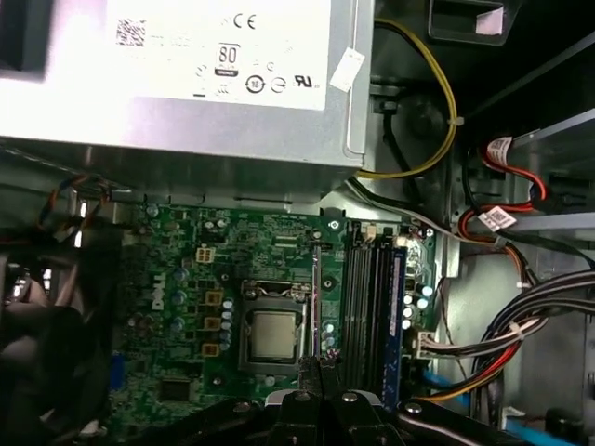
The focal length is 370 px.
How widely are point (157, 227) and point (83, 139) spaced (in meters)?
0.15

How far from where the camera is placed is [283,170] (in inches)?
5.86

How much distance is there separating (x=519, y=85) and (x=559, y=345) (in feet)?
0.72

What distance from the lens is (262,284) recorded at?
0.27 metres

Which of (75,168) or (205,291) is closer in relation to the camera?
(75,168)

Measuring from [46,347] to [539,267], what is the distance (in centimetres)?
27.8

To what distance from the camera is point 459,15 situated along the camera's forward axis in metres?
0.14

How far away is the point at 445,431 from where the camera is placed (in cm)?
9.9

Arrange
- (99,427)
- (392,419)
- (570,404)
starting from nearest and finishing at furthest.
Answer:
1. (392,419)
2. (99,427)
3. (570,404)

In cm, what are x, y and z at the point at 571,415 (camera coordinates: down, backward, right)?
(13.9, -27.0, 20.4)

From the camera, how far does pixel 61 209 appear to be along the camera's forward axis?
0.671 ft

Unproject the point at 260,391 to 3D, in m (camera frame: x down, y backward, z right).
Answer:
(0.118, -0.266, -0.026)

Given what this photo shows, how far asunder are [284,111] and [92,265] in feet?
0.45

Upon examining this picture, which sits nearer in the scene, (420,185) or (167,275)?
(167,275)

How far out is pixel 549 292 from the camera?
22.0cm

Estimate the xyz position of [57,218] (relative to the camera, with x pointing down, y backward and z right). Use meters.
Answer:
(-0.005, -0.199, -0.130)

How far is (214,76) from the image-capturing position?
12.9cm

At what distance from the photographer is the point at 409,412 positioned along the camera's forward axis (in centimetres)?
10.8

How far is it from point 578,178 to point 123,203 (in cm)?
34.8

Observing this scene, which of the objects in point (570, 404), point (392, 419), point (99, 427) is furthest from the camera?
point (570, 404)

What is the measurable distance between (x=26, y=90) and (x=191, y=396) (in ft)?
0.71

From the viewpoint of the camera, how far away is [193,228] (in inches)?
10.53

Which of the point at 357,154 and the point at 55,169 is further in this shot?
the point at 55,169
